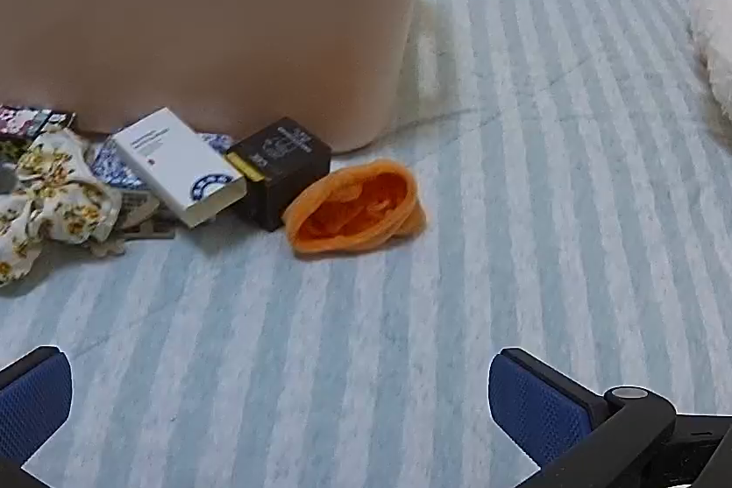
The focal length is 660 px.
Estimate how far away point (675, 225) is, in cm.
30.4
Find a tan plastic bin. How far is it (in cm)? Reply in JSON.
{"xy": [162, 26], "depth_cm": 28.8}
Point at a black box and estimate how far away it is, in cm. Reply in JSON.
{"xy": [280, 166], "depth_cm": 29.4}
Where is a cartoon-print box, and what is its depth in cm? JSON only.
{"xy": [26, 120], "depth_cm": 32.6}
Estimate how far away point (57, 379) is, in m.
0.12
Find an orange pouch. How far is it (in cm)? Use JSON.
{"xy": [355, 206], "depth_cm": 29.0}
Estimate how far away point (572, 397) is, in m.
0.10
